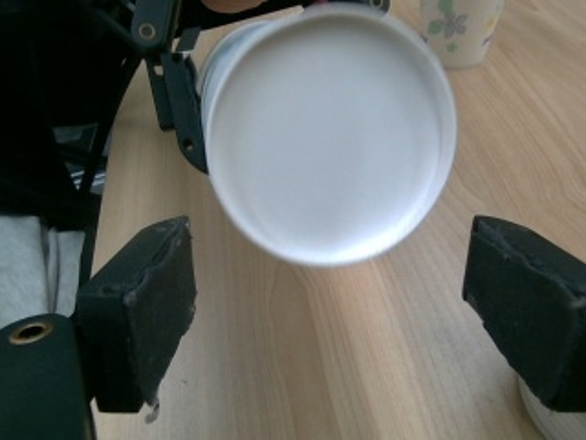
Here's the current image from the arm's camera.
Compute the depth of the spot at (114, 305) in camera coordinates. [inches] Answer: Close to 2.6 in.
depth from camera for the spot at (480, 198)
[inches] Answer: It's about 9.8 in away.
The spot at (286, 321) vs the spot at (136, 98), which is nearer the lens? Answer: The spot at (286, 321), by the look of it.
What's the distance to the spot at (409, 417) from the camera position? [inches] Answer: About 7.2 in.
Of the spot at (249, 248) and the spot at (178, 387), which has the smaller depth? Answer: The spot at (178, 387) is closer to the camera.
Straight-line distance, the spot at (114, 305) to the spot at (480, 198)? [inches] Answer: About 9.3 in apart.
